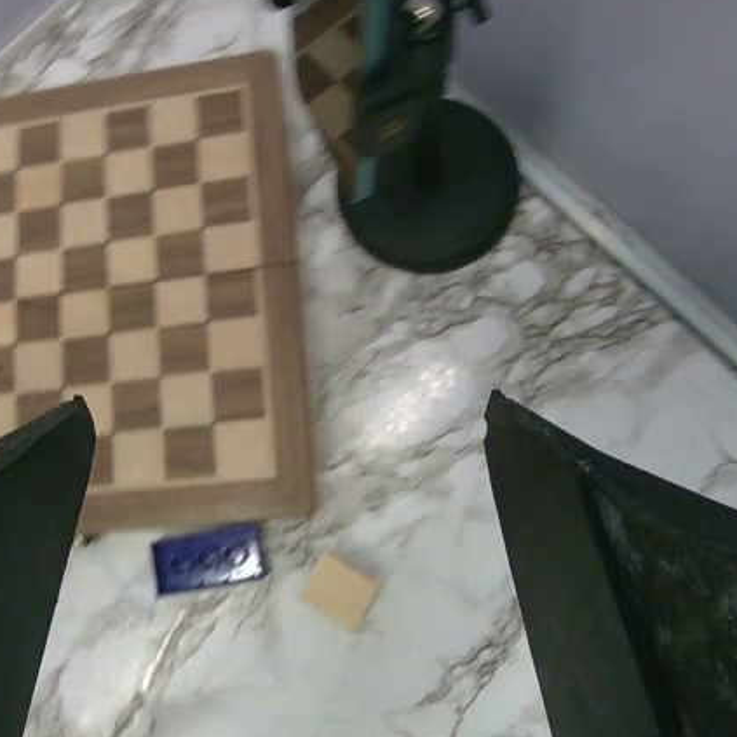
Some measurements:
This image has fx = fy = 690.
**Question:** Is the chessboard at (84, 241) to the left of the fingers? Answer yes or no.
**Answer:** Yes

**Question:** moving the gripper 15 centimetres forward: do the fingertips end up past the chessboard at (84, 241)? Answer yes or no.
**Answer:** No

